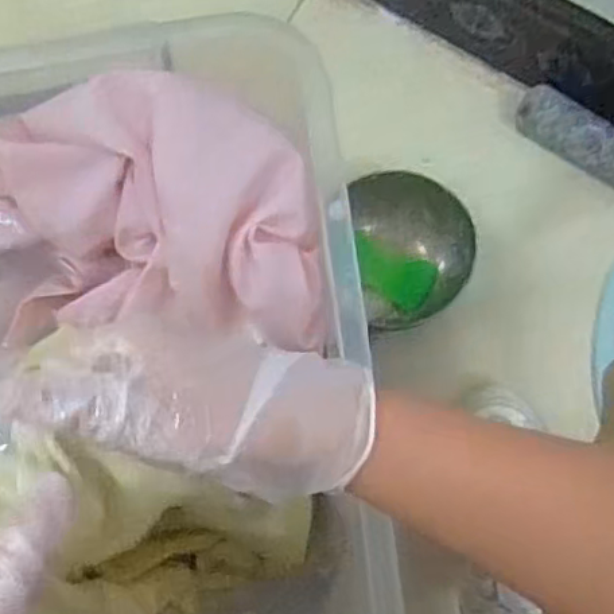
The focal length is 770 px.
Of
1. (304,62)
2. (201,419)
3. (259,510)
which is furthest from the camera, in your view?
(304,62)

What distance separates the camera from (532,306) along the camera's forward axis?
811mm

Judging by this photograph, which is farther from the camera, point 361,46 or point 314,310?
point 361,46

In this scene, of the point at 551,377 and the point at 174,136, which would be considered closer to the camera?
the point at 174,136

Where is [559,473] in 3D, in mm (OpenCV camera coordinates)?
(85, 58, 271)

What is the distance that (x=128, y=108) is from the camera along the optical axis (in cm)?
52.4

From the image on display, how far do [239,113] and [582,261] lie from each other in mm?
442

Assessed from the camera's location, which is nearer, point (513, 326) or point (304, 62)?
point (304, 62)

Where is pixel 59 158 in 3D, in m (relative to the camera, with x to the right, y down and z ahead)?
(-0.172, -0.102, 0.534)

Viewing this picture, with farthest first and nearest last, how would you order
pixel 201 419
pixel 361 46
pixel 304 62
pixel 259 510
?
pixel 361 46 > pixel 304 62 > pixel 259 510 > pixel 201 419

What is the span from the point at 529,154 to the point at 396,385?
263 mm

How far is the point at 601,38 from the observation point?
0.737 metres

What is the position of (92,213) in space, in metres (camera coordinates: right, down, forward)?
(-0.153, -0.065, 0.544)

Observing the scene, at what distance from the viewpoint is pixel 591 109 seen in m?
0.803

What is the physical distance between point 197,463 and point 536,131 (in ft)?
2.022

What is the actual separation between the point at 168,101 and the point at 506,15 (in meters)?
0.403

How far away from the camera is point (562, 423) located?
0.744 m

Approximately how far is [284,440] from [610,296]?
0.476 meters

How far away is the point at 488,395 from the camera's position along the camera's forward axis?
30.11 inches

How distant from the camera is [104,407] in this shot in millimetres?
280

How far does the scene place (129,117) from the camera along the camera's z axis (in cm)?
52.5

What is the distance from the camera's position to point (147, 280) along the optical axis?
1.812 ft

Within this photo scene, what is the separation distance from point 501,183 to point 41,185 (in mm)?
477
